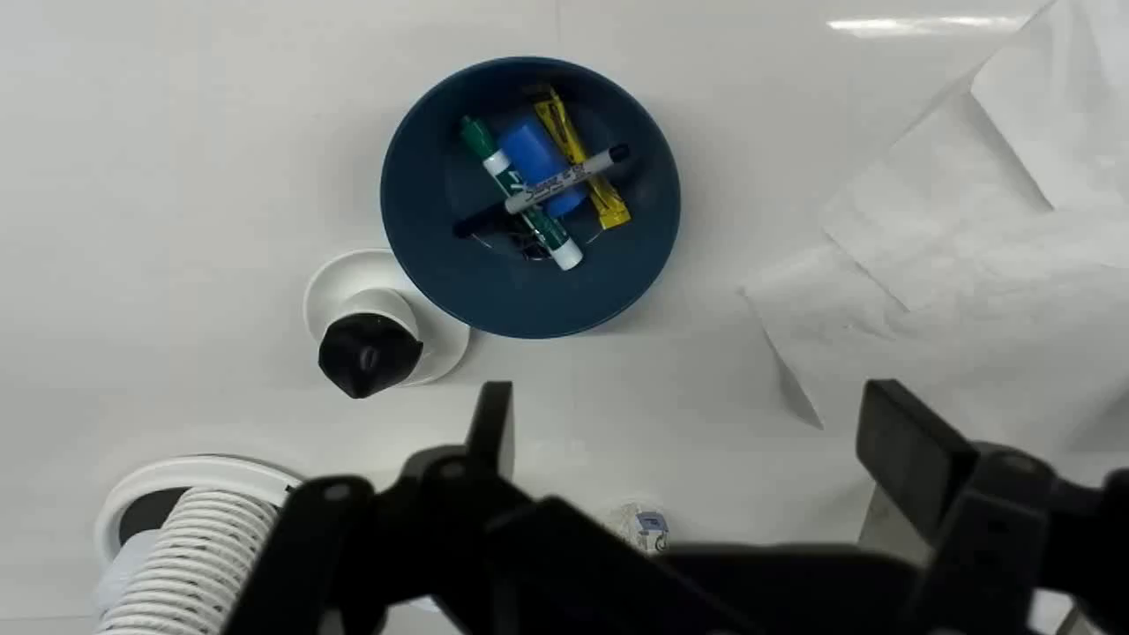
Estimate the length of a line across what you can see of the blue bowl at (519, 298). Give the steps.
Actual span ≈ 17.8 cm
Opposite edges: (380, 197), (679, 197)
Span in the image = 679 − 380 = 299 px
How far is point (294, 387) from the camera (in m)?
0.532
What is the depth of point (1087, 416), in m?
0.549
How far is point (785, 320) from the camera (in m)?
0.500
